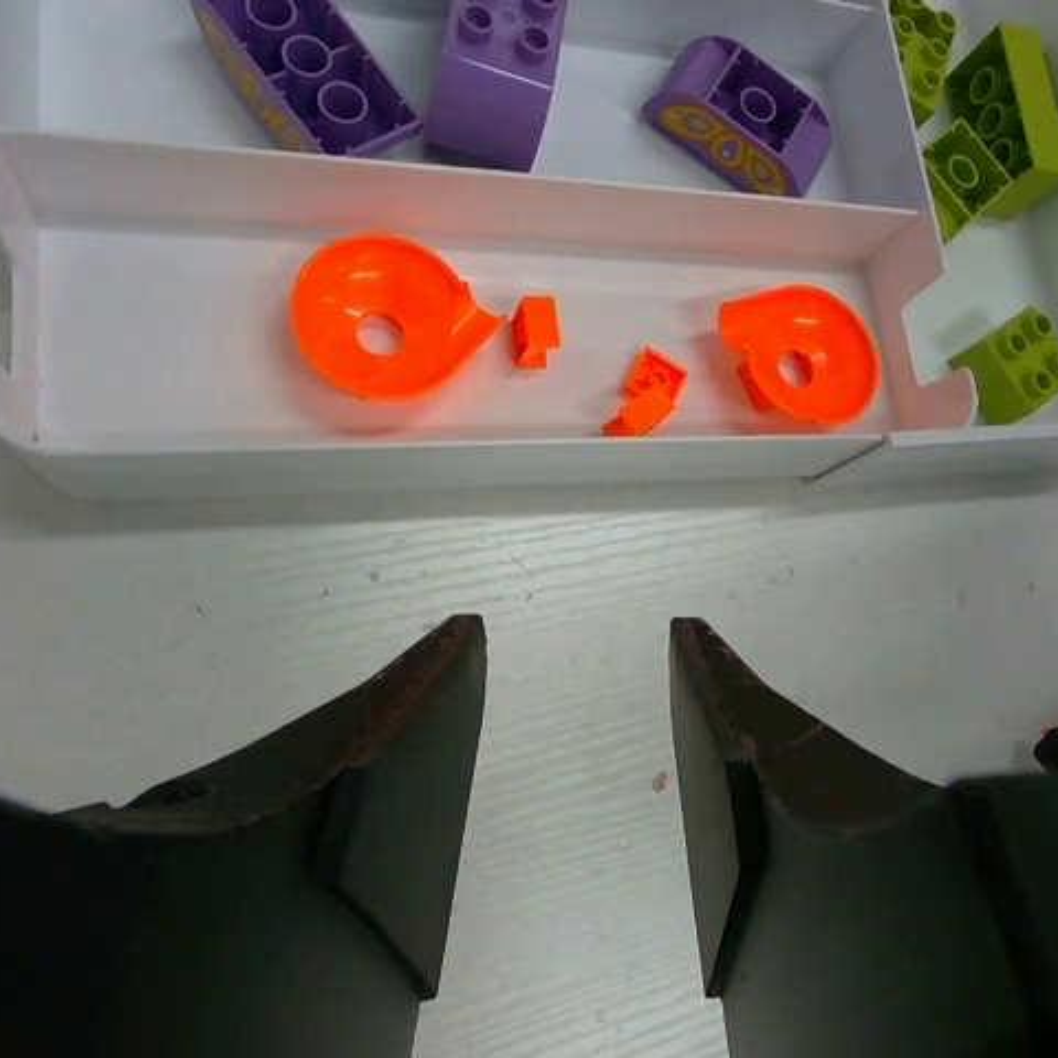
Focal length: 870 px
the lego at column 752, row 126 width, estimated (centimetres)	4
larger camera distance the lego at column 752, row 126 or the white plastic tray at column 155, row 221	lego
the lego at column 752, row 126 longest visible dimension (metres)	0.06
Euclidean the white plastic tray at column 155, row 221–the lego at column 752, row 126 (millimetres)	183
